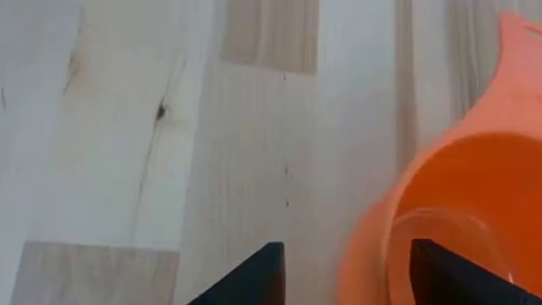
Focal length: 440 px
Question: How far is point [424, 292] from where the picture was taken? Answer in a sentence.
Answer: The range from the camera to point [424, 292] is 9.1 cm.

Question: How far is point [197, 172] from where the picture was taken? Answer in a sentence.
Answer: The range from the camera to point [197, 172] is 16.6 cm.

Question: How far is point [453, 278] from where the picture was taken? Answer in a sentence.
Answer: The range from the camera to point [453, 278] is 7.7 cm.

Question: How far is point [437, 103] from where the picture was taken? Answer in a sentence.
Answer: The range from the camera to point [437, 103] is 19.5 cm.

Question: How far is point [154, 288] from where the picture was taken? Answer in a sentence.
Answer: The range from the camera to point [154, 288] is 14.8 cm.

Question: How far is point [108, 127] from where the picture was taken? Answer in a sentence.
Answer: The range from the camera to point [108, 127] is 16.7 cm.

